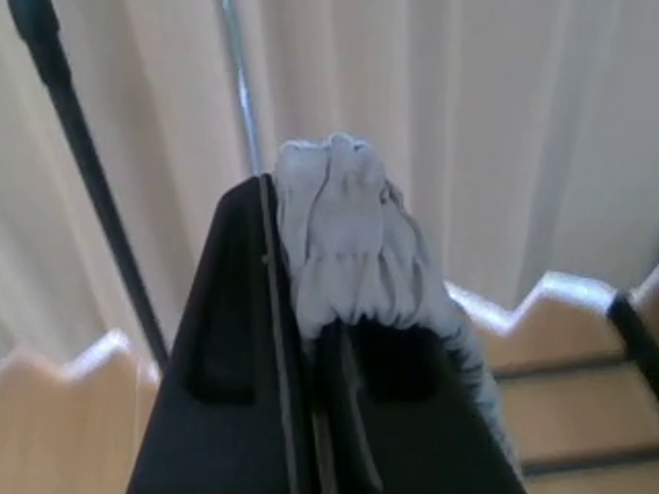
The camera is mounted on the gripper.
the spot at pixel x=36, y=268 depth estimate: 104.1 cm
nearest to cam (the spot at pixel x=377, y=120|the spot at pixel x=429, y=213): the spot at pixel x=377, y=120
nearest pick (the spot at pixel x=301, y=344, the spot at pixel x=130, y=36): the spot at pixel x=301, y=344
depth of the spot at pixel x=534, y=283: 128.7 cm
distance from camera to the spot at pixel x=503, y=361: 123.8 cm
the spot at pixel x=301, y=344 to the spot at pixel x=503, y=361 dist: 120.5 cm
